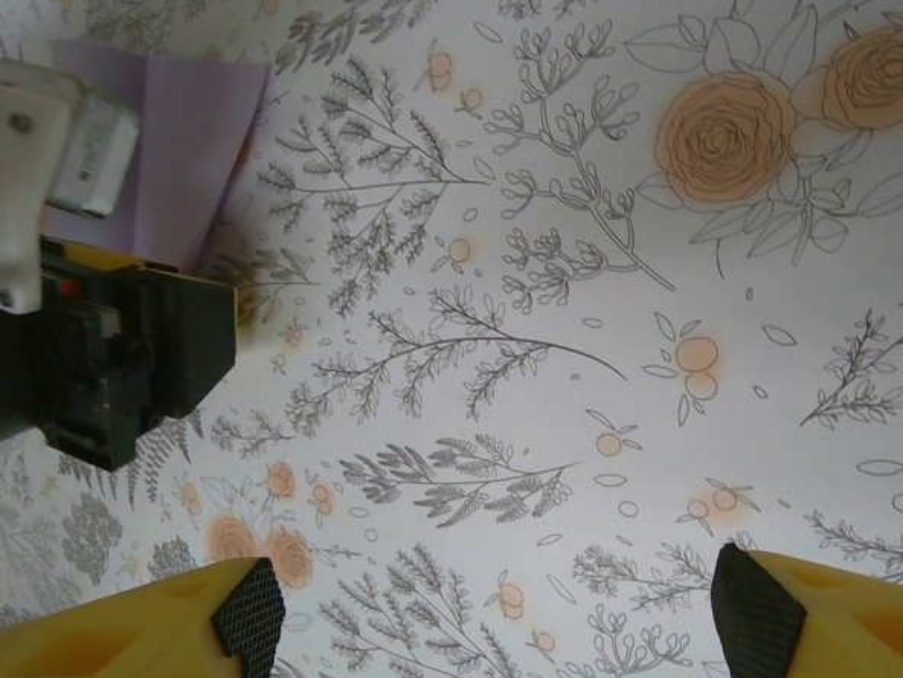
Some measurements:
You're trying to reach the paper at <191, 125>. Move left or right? left
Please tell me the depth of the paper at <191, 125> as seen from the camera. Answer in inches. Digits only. 11.5
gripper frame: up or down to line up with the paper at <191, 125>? up
